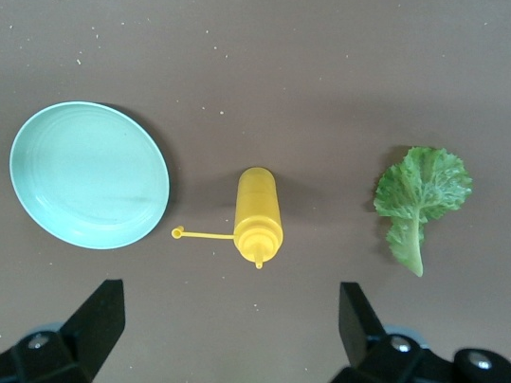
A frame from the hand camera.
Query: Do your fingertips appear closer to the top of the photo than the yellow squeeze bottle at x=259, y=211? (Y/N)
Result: N.
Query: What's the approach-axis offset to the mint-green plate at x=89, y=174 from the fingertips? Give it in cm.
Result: 31.5 cm.
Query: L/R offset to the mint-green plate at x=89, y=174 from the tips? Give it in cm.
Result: 20.7 cm to the left.
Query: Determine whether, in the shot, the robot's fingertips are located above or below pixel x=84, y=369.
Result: Above.
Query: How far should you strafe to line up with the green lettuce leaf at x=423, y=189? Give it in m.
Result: 0.219 m to the right.
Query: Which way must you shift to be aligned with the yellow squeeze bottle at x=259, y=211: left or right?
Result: Right.
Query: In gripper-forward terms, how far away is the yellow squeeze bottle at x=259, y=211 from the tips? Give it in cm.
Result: 19.4 cm.
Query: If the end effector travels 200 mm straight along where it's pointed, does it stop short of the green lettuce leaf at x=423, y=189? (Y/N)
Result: Y.
